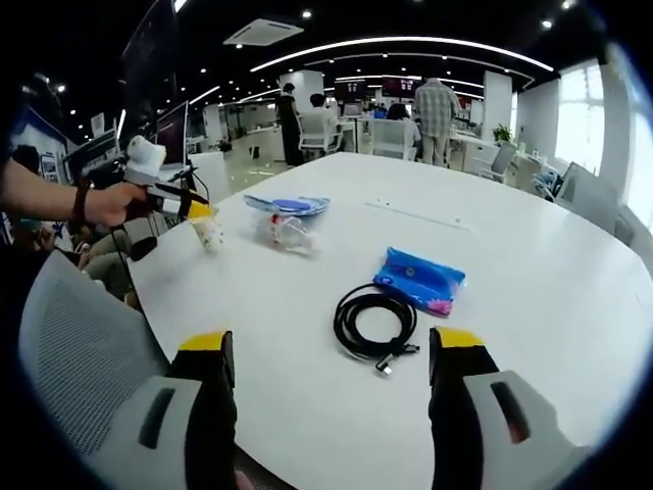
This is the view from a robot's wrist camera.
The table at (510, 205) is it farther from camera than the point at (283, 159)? No.
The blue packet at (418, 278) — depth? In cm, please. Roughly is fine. 30cm.
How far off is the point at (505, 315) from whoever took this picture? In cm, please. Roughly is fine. 23cm.
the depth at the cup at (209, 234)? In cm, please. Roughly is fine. 39cm.
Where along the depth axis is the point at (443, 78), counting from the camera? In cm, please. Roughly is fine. 391cm.
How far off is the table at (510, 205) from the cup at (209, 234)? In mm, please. 912mm.
